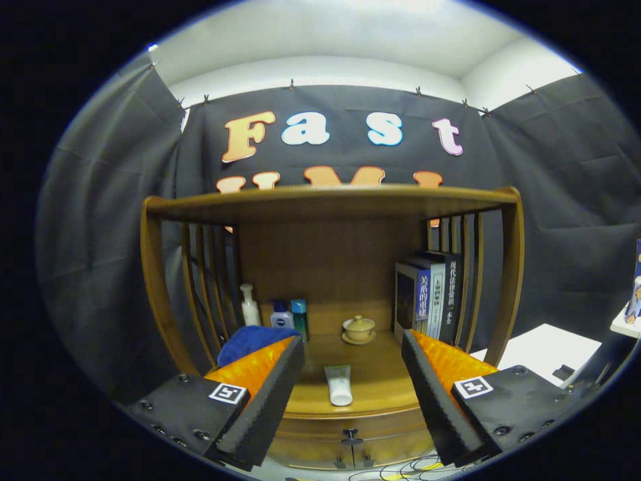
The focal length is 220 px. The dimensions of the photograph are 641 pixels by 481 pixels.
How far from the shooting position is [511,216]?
240 millimetres

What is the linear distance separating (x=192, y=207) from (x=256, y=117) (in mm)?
1062

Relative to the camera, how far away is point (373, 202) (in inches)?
11.61

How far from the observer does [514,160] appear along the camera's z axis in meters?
0.84

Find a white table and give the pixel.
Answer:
(545, 351)

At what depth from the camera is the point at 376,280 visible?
1.972ft

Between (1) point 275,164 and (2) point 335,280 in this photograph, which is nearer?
(2) point 335,280

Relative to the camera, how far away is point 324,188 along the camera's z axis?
0.798 feet

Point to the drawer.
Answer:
(352, 435)

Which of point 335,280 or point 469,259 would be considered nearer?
point 469,259

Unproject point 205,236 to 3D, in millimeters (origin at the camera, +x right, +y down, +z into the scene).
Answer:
(-263, -14, 448)

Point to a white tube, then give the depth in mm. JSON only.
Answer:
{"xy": [338, 386], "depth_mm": 313}

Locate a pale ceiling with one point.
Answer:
[344, 40]

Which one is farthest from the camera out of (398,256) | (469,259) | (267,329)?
(398,256)

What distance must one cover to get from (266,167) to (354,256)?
715 millimetres

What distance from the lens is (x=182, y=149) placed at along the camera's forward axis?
1011mm

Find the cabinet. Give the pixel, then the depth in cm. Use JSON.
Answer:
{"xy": [330, 266], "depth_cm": 60.6}

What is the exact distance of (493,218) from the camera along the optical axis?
0.89 metres

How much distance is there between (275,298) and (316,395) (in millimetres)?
352

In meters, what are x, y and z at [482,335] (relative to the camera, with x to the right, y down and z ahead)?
(0.935, 0.646, 0.905)

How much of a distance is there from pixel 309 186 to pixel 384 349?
484 millimetres

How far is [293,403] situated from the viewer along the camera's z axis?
0.29 meters
